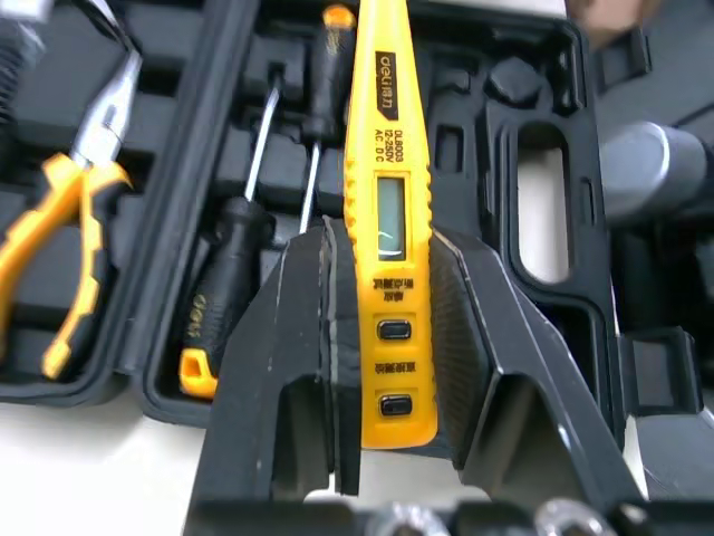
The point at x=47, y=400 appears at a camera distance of 6.4 inches.
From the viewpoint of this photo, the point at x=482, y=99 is 9.7 inches away.
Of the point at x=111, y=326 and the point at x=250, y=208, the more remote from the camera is the point at x=250, y=208.
